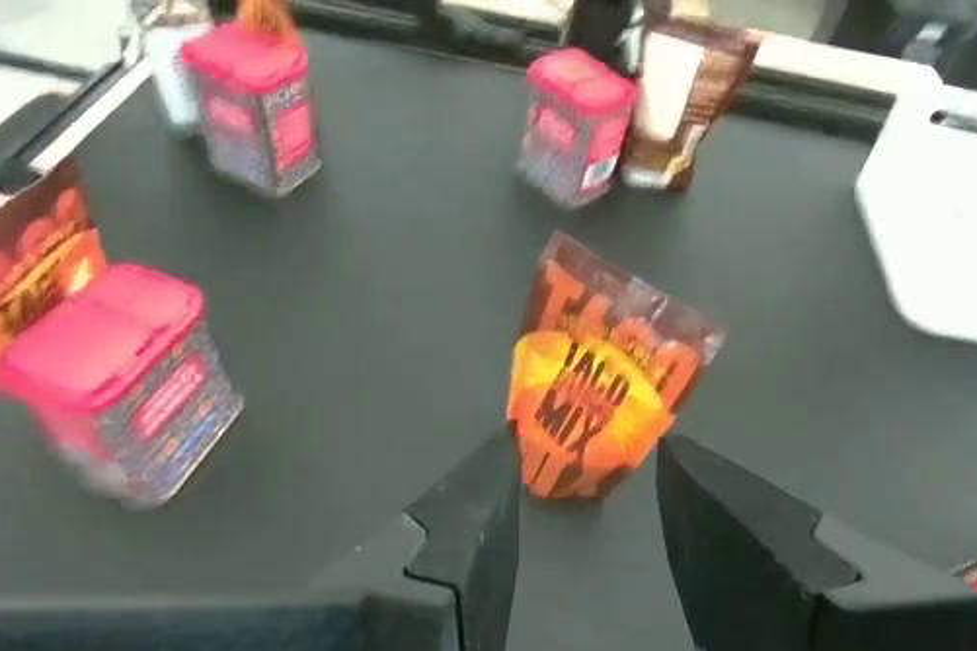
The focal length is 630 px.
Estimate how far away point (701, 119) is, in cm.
44.1
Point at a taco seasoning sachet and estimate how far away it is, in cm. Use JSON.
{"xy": [615, 349], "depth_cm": 25.6}
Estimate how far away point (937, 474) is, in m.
0.36
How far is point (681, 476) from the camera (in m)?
0.09
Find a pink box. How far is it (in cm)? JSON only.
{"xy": [112, 369], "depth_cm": 23.0}
